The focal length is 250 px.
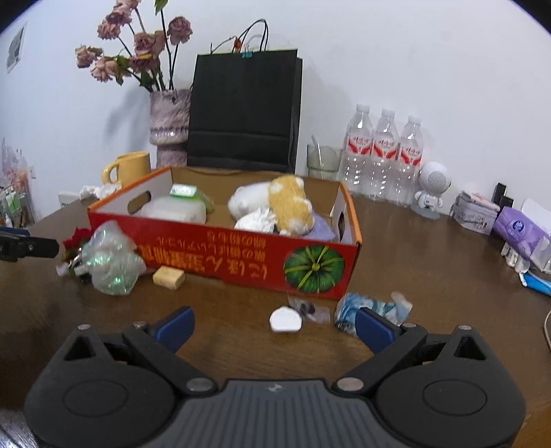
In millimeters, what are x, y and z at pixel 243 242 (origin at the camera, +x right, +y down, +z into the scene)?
(-30, -6, 242)

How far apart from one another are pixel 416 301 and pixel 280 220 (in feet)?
0.674

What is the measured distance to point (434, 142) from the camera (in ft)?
1.654

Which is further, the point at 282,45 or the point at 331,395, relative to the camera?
the point at 282,45

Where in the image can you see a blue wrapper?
(359,305)

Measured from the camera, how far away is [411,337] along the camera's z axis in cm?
7.7

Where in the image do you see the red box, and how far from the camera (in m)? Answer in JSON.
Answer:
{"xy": [241, 255], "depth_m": 0.251}

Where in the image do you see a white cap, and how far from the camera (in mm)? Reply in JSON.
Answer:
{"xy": [284, 319], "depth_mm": 221}

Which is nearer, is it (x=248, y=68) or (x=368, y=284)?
(x=368, y=284)

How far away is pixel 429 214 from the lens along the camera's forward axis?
0.529 metres

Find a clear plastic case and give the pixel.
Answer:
(175, 210)

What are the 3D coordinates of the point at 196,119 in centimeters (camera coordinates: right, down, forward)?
(-18.5, -30.5, 52.8)

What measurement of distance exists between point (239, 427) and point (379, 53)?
27.01 inches

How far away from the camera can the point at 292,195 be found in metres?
0.358

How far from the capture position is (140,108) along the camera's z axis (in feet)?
2.178

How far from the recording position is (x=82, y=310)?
0.696ft

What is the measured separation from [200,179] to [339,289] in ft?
1.094

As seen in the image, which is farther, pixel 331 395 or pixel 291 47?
pixel 291 47

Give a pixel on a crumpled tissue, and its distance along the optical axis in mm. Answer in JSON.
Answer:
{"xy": [256, 220], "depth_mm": 341}

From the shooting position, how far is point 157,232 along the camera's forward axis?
0.253 metres

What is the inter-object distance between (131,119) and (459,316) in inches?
38.96

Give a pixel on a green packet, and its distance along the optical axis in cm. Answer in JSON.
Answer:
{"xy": [184, 191], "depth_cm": 37.1}

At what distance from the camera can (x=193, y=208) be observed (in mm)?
353
